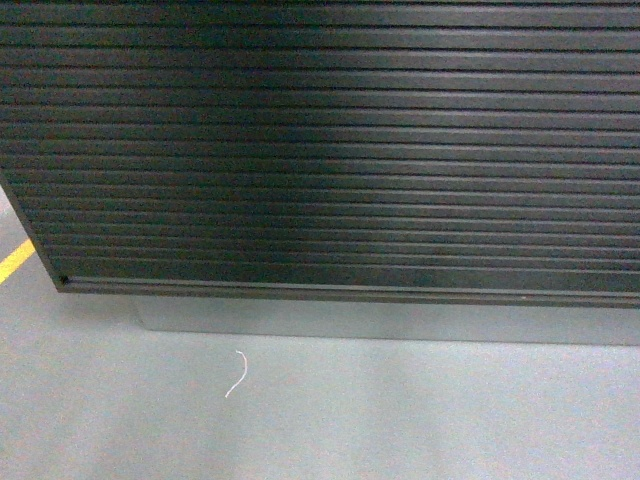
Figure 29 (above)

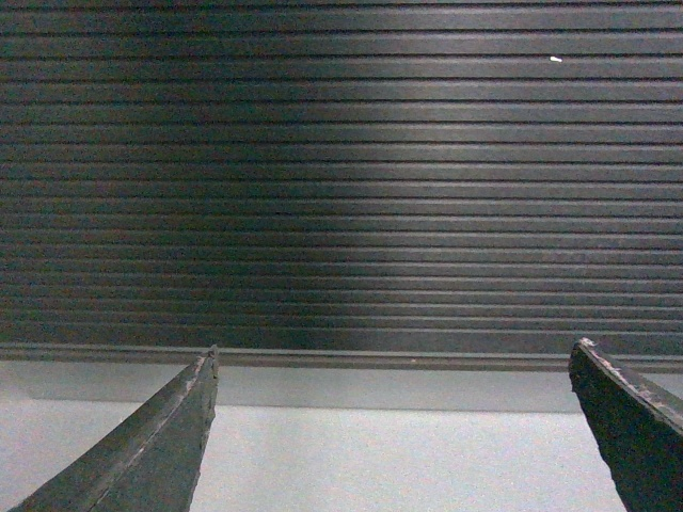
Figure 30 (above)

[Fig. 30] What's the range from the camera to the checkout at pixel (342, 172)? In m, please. About 0.510 m.
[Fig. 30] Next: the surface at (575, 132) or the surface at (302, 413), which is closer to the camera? The surface at (575, 132), by the look of it.
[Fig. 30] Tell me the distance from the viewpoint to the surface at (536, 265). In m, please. 0.567 m.
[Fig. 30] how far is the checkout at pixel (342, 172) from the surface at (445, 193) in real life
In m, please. Around 0.128 m.
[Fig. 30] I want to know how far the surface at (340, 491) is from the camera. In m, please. The depth is 0.659 m.
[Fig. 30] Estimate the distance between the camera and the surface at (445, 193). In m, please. Roughly 0.519 m from the viewpoint.
